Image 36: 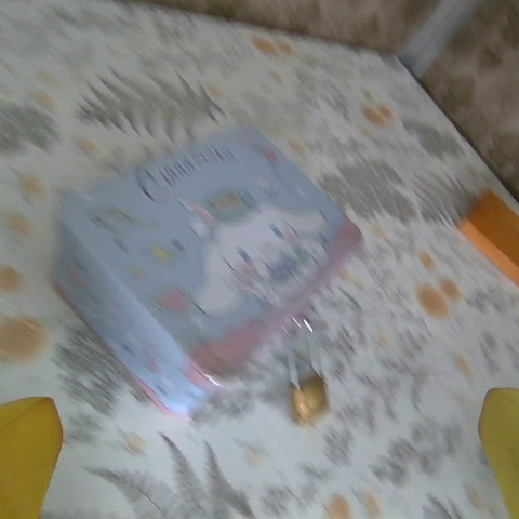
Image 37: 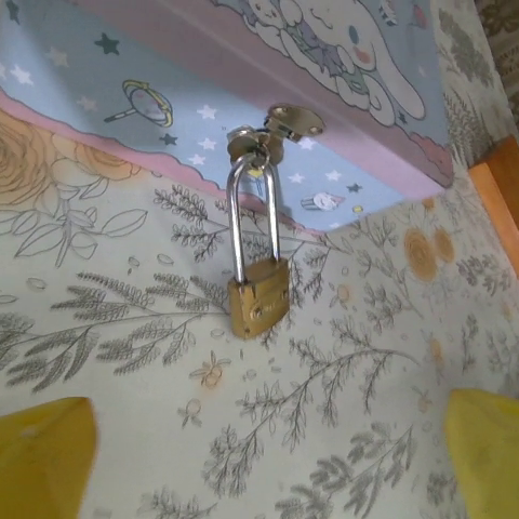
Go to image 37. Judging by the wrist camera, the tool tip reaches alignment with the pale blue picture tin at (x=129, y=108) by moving up.
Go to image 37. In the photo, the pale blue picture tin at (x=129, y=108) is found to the left of the gripper.
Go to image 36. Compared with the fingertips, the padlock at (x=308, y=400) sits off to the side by 1 in to the right.
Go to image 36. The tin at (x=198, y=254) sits 6 in from the gripper's fingertips.
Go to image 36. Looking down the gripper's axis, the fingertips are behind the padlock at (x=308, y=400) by 6 in.
